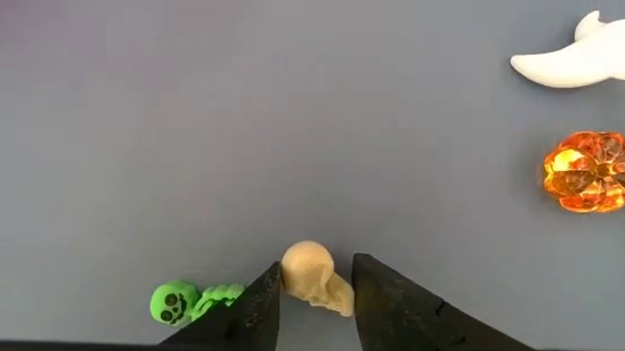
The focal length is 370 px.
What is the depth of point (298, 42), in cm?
11.5
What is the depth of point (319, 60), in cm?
11.4
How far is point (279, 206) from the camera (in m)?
0.11
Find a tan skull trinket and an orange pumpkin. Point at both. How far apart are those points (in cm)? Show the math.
Tan skull trinket: at (317, 277), depth ≈ 10.0 cm
Orange pumpkin: at (587, 171), depth ≈ 10.2 cm
Gap in the image plane ≈ 8.1 cm
Depth gap = 10.2 - 10.0 = 0.2 cm
Total distance = √(gap in the image plane² + depth gap²) = √(8.1² + 0.2²) = 8.1 cm
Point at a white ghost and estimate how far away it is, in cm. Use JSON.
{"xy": [578, 63], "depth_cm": 10.5}
